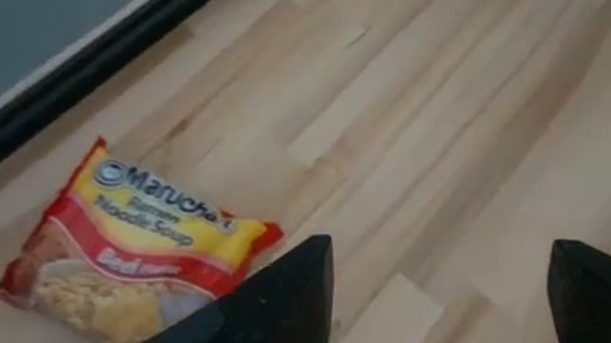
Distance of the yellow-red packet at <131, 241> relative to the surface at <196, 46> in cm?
17.0 centimetres
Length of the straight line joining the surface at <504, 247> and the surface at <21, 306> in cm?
31.0 centimetres
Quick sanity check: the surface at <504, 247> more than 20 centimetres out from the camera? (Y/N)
Y
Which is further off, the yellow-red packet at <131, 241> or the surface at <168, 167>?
The surface at <168, 167>
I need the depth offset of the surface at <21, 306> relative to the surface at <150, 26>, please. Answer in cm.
-9.0 centimetres
